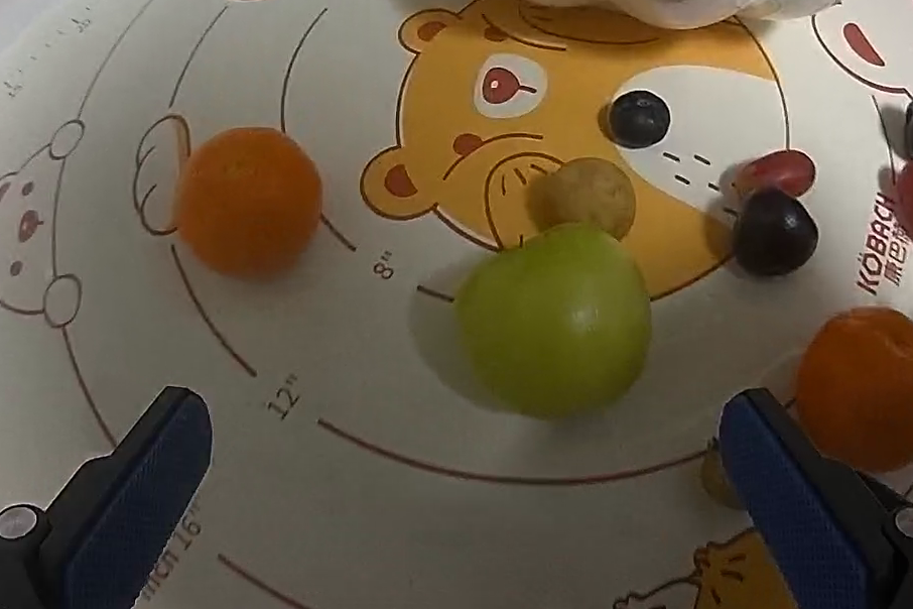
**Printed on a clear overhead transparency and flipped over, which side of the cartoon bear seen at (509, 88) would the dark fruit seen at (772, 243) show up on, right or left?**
Left.

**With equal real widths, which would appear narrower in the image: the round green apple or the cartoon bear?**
The cartoon bear.

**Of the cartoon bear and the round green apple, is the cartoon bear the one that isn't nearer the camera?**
Yes.

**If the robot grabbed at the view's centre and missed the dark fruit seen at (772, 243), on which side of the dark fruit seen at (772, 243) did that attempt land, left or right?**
Left.

